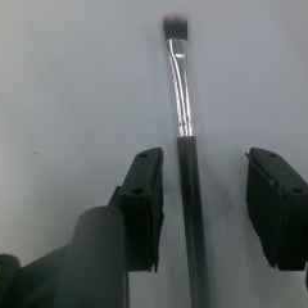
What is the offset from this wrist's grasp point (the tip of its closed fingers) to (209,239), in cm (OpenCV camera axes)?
(0.3, 2.9, 0.2)

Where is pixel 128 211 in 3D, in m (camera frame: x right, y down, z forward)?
(-0.006, 0.014, 0.071)

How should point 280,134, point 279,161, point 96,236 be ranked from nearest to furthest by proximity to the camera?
point 96,236 → point 279,161 → point 280,134

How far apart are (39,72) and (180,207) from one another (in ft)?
0.274

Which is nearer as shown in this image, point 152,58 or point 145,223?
point 145,223

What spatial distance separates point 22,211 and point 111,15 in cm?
9.1

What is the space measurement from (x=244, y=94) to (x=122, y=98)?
0.167ft

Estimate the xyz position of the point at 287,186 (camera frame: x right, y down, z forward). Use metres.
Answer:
(0.034, 0.008, 0.069)

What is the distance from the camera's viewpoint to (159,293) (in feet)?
0.378

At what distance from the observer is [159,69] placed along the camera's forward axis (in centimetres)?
11.8

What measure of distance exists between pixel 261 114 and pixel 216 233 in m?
0.052

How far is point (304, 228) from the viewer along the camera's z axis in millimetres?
67

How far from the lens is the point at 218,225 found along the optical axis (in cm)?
11.3

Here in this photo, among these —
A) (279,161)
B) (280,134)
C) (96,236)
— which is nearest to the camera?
(96,236)

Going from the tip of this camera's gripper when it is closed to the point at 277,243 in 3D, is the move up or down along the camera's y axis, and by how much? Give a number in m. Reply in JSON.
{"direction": "down", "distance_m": 0.017}

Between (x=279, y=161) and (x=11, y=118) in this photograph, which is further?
(x=11, y=118)

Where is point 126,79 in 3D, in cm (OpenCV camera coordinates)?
(-1.1, -3.2, 11.9)

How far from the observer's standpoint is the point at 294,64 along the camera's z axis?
0.110 metres

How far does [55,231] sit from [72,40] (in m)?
0.082

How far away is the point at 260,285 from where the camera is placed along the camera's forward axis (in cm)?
10.9

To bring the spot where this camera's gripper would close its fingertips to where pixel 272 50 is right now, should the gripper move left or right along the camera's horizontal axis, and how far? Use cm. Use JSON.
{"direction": "right", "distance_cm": 2.9}

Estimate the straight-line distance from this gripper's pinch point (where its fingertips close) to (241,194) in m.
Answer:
0.019

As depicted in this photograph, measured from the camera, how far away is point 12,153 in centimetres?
12.6

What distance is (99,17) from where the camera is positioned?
0.122 metres

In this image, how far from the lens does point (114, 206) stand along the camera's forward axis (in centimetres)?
7.8

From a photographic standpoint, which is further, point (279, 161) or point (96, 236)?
point (279, 161)
